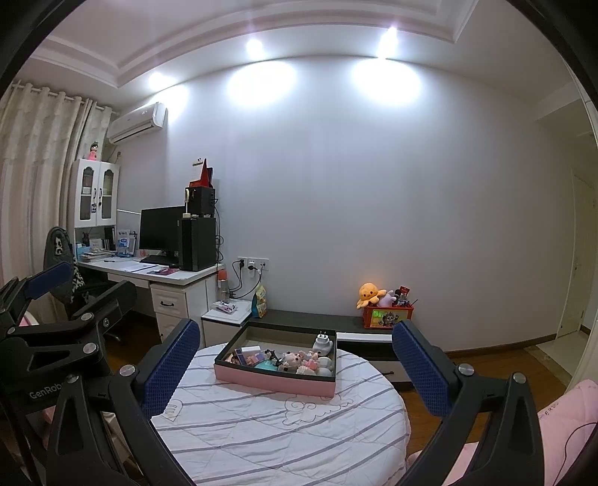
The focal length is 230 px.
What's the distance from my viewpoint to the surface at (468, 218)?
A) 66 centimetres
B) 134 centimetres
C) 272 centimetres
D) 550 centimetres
B) 134 centimetres
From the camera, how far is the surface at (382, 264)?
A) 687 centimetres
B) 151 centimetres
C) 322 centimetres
B) 151 centimetres
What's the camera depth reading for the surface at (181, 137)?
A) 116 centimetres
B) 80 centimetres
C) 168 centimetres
C) 168 centimetres
